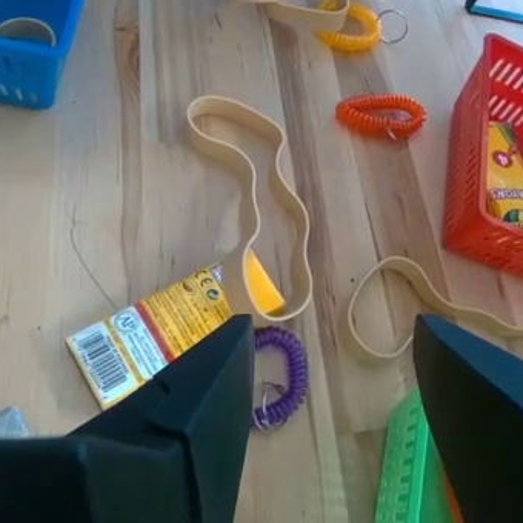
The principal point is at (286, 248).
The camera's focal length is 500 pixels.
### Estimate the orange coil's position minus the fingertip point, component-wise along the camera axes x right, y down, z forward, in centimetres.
(4.4, -10.3, 22.4)

